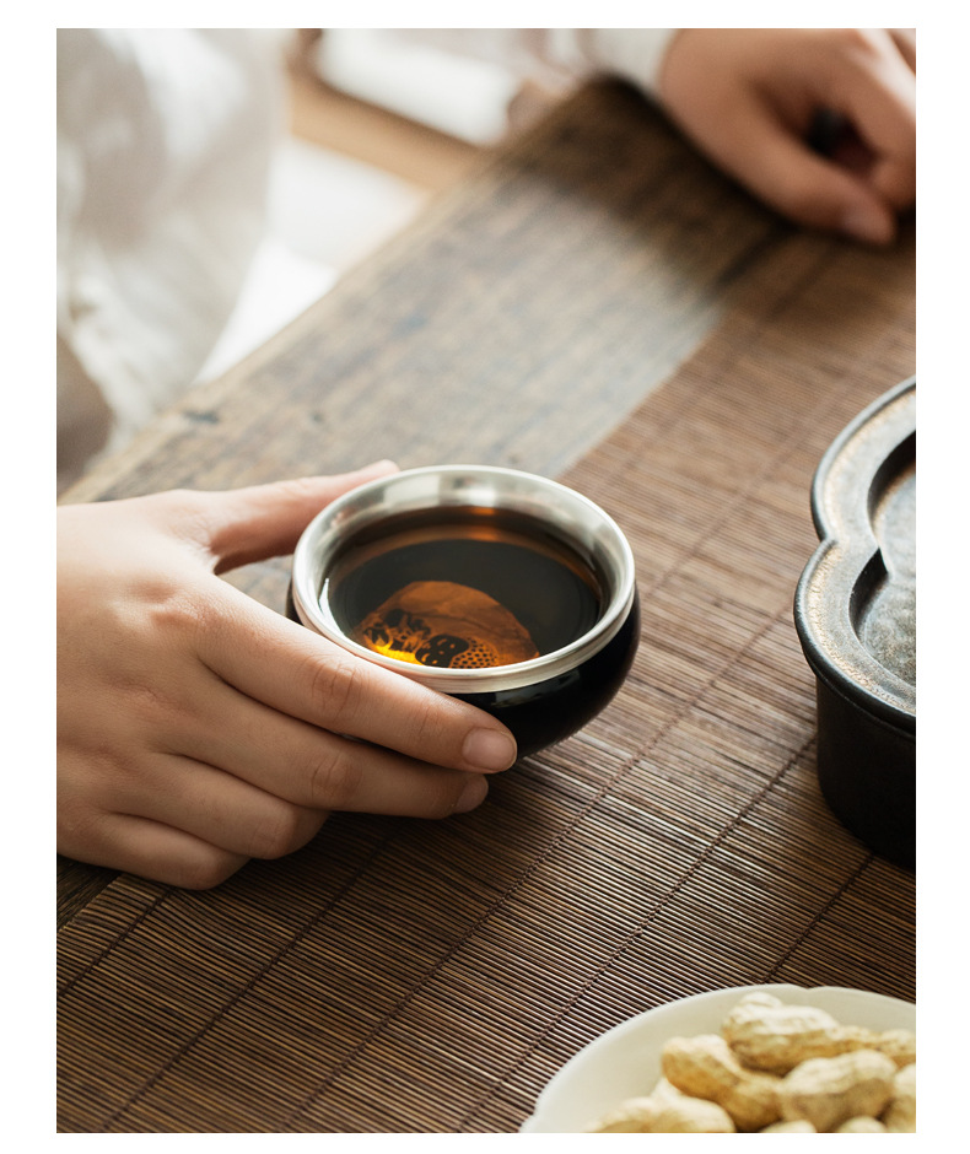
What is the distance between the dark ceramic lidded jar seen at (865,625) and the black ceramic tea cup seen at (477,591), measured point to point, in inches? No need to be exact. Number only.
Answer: 4
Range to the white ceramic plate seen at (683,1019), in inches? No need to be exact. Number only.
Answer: 15
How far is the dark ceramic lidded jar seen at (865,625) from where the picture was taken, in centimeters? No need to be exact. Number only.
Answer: 42
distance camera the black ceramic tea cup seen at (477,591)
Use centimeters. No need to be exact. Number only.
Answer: 44
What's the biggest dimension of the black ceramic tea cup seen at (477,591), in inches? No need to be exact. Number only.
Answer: 3
